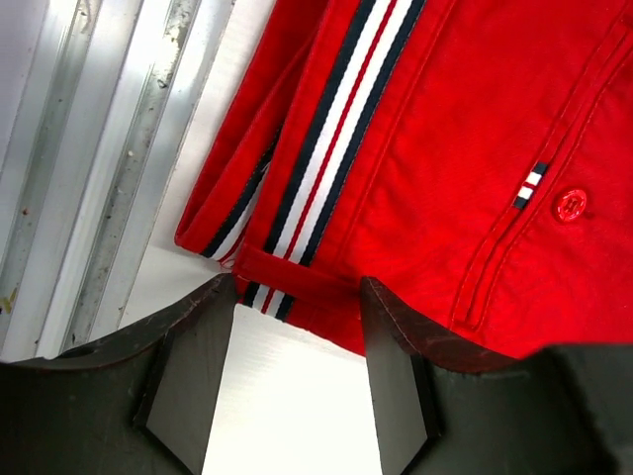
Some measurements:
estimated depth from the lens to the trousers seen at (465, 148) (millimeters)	153
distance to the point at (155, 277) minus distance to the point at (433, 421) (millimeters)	104
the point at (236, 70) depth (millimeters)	148
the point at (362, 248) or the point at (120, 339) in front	point at (120, 339)
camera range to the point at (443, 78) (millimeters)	146
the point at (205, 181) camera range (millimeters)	144
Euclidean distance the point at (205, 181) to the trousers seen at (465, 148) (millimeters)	102
